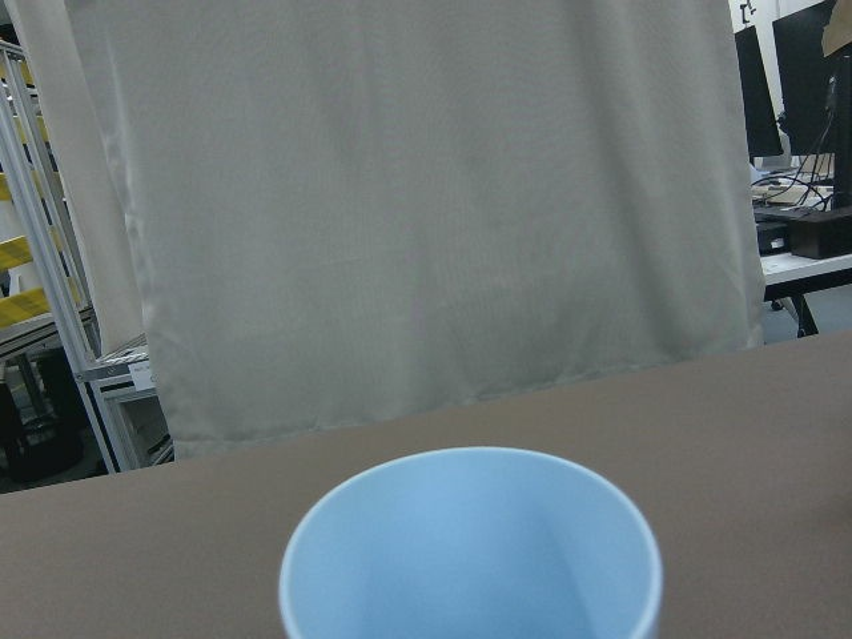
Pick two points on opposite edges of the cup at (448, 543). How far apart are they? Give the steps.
Actual size ≈ 8.9 cm
Endpoints: (289, 543), (655, 543)
Size in the image = 655 - 289 = 366 px
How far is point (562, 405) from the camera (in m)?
0.45
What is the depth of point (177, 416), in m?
1.09
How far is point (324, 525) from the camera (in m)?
0.17
